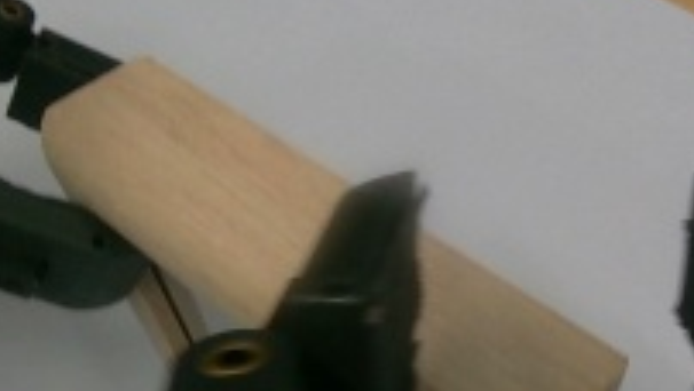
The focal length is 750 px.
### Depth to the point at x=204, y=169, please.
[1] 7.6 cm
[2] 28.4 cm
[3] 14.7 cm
[3] 14.7 cm

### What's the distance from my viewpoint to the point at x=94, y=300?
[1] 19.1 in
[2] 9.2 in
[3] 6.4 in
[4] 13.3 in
[3] 6.4 in

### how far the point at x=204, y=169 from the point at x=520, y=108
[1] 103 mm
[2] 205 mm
[2] 205 mm

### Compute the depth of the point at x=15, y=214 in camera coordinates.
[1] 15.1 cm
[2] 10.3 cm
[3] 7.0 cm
[1] 15.1 cm

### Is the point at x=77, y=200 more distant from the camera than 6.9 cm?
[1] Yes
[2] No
[1] Yes

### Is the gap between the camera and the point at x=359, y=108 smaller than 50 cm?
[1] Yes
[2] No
[1] Yes

